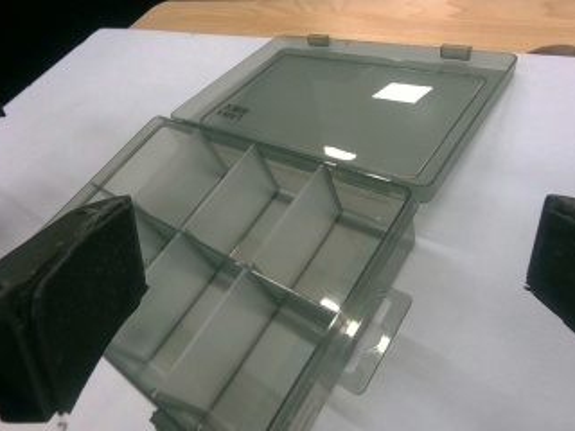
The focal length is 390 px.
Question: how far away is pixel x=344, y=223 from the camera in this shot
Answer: 0.221 meters

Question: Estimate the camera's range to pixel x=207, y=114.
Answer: 0.315 meters

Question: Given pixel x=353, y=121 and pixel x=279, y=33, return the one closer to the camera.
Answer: pixel x=353, y=121

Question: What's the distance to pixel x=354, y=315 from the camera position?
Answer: 0.149 meters

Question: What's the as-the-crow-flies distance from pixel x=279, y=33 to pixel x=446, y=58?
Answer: 0.210 meters

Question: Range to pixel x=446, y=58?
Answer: 0.272 meters

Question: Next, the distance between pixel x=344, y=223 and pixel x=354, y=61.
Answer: 0.154 meters

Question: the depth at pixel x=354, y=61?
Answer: 0.307 meters

